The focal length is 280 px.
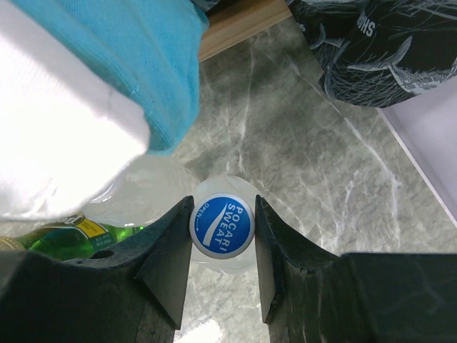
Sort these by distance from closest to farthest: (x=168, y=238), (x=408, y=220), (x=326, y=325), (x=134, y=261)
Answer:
1. (x=326, y=325)
2. (x=134, y=261)
3. (x=168, y=238)
4. (x=408, y=220)

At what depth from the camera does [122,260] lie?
0.229 feet

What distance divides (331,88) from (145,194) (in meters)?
0.15

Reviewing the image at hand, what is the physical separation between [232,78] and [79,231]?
0.25 meters

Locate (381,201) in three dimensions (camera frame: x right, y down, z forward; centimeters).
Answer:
(17.3, 3.7, 32.8)

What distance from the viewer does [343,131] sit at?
0.34 metres

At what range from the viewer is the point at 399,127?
0.34 meters

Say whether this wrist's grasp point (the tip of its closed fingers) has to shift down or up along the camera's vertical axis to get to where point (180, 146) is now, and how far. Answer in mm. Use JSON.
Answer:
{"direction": "up", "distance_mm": 48}

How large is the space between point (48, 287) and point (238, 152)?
31.1 centimetres

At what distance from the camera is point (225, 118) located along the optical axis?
1.144 ft

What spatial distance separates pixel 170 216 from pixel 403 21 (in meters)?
0.15

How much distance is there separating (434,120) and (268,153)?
0.19 meters

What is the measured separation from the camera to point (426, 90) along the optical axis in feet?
0.62

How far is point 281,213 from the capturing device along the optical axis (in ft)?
1.08

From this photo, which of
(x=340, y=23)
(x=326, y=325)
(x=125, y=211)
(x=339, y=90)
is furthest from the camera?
(x=340, y=23)

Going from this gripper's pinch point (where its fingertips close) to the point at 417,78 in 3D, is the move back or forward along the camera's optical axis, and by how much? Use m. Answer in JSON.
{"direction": "forward", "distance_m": 0.025}

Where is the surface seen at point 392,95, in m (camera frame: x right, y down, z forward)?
(0.107, -0.050, 0.187)

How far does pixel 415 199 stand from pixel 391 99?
19.2cm

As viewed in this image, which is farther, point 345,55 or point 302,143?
point 302,143

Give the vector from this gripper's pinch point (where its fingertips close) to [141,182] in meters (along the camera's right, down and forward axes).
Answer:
(-0.050, -0.011, 0.018)

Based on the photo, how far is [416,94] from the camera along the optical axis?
19.2cm

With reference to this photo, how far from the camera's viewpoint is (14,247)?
155 mm

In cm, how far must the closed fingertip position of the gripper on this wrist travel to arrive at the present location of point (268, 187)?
19.1

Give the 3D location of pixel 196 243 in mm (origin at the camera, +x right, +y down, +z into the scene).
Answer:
(-15, 31, 117)

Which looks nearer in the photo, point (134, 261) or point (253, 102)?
point (134, 261)

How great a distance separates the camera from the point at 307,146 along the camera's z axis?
340mm

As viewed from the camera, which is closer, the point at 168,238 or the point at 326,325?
the point at 326,325
